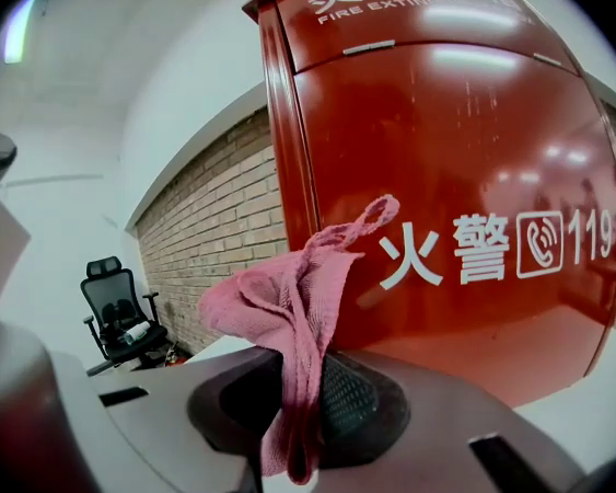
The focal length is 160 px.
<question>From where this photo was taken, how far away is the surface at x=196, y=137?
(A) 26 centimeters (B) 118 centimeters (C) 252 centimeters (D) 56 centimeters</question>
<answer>D</answer>
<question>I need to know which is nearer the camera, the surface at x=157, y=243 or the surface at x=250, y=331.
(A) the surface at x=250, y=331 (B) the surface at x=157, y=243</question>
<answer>A</answer>
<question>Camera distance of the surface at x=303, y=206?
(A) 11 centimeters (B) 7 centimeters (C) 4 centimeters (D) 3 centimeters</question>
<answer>A</answer>
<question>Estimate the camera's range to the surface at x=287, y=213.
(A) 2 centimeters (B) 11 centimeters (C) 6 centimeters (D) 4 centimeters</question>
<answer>B</answer>
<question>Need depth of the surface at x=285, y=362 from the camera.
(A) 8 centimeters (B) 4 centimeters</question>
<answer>A</answer>
